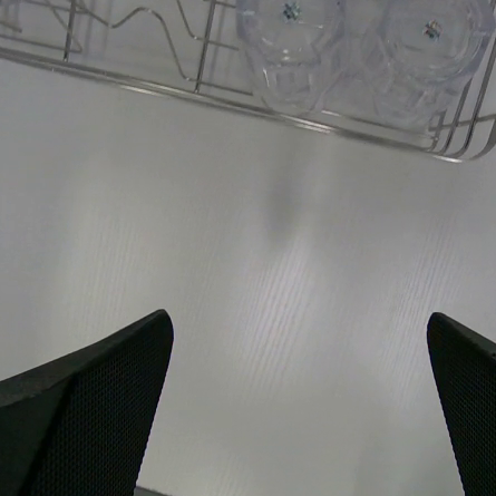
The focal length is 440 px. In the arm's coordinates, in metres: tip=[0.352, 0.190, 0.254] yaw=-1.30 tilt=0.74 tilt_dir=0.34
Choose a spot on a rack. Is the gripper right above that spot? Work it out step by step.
Rack: at (155, 47)
Where the gripper would land: (318, 251)
Gap right in the image ≈ -0.136 m
Gap up in the image ≈ 0.168 m
Image right, in the arm's axes = (cos(yaw), sin(yaw)) = (cos(-1.30), sin(-1.30)) = (0.267, -0.964)
Image up, in the arm's axes = (-sin(yaw), cos(yaw)) = (0.964, 0.267)
Move = gap right · image right + gap up · image up = -0.136 · (0.267, -0.964) + 0.168 · (0.964, 0.267) = (0.126, 0.176) m
Target = tip + move = (0.352, 0.190) + (0.126, 0.176) = (0.478, 0.366) m
Length of the move = √(0.126² + 0.176²) = 0.216 m
Lined up (within 0.02 m)? 0.216 ≥ 0.02, so no
